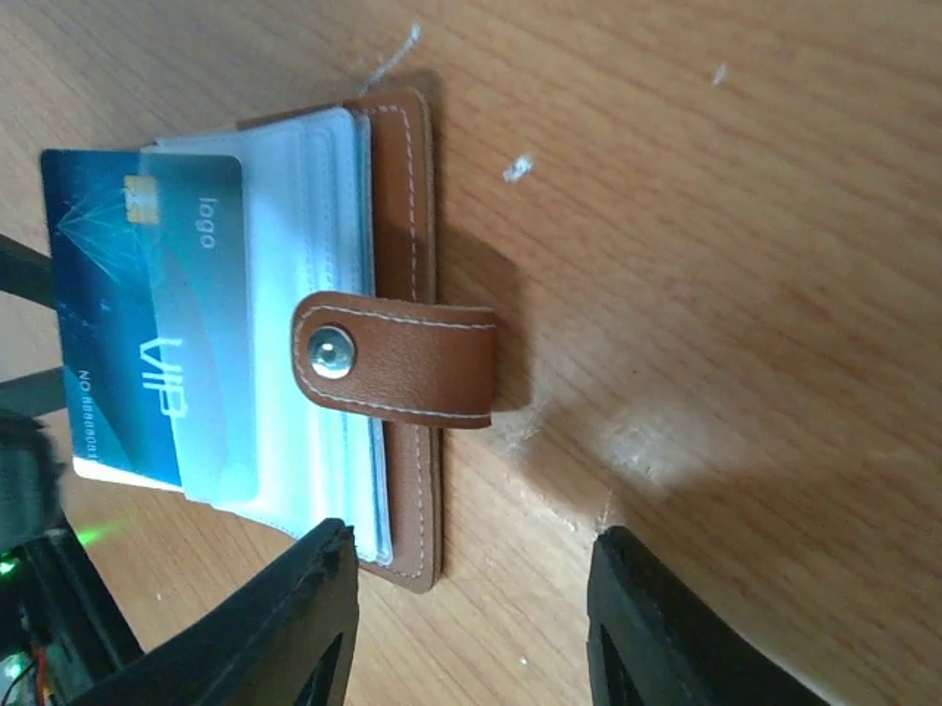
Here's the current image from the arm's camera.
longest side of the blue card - 8.2 centimetres
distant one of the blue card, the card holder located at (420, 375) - the blue card
